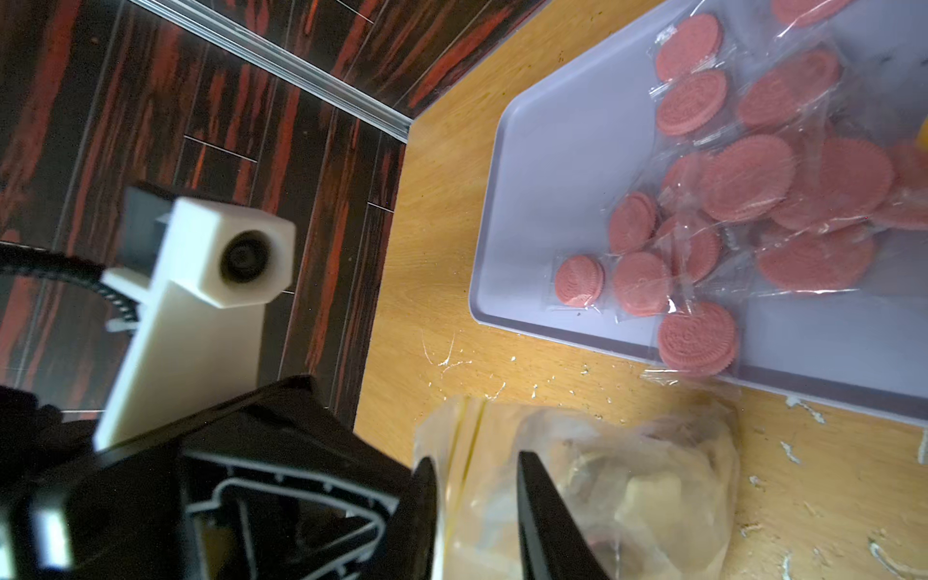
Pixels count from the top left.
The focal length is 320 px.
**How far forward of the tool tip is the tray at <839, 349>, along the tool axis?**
About 7.2 cm.

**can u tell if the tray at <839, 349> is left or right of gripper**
Right.

